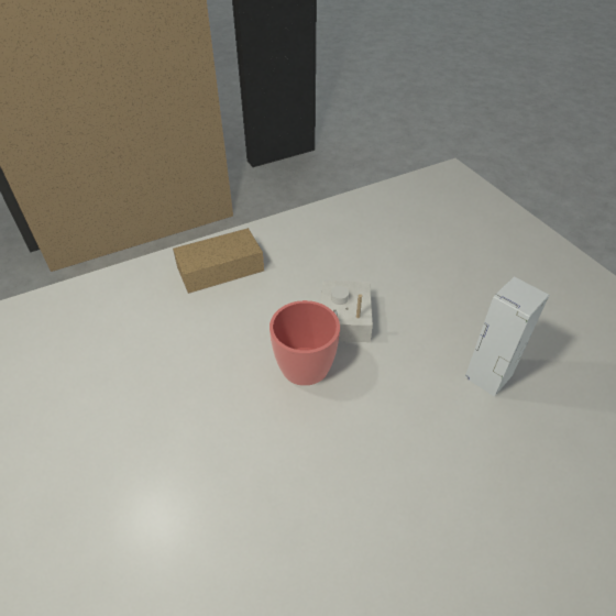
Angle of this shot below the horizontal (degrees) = 46
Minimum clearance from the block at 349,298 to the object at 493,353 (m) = 0.14
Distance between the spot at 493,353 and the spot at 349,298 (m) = 0.23
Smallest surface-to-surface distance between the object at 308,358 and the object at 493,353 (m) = 0.18
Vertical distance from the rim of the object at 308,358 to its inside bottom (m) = 0.08
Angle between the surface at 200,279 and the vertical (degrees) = 0
